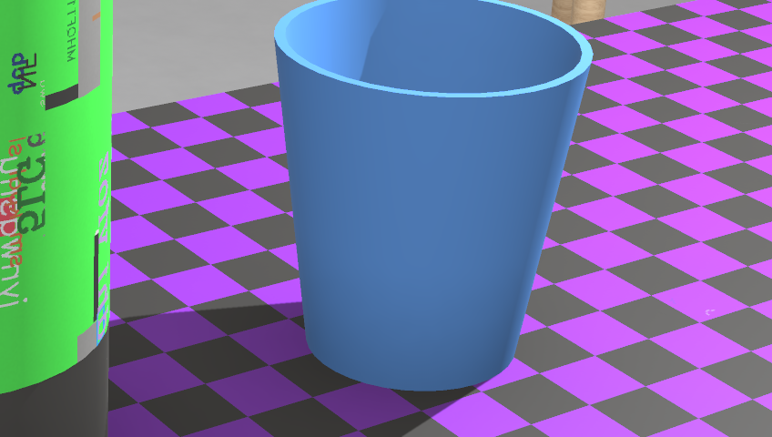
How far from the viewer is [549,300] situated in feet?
2.094

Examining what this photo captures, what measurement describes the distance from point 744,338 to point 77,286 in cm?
22.2

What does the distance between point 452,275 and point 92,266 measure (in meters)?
0.109

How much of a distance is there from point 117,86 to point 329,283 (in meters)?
1.993

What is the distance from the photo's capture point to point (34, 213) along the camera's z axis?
47.1cm

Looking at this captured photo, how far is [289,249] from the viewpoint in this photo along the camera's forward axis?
2.165 ft

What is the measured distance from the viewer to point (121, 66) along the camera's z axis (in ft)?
8.539

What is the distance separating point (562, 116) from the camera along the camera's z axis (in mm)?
555

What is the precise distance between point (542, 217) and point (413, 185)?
1.76 inches

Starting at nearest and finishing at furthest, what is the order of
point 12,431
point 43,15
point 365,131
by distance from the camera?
point 43,15 → point 12,431 → point 365,131

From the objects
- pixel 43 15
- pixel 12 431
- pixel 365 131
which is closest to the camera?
pixel 43 15

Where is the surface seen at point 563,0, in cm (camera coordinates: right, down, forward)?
(18.2, -22.2, 215.2)

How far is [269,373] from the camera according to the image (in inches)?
23.02

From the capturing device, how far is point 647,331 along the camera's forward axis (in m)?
0.623

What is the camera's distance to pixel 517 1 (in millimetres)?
2939

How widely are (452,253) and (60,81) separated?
0.443ft

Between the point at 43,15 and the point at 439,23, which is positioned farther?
the point at 439,23

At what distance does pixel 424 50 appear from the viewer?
61.2 cm

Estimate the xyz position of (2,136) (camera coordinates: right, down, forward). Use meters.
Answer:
(-0.083, -0.018, 0.458)

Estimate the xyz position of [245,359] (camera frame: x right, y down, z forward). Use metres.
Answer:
(-0.039, 0.039, 0.592)

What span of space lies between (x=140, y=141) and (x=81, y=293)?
244 millimetres

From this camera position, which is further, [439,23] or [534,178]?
[439,23]

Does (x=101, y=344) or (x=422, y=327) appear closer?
(x=101, y=344)
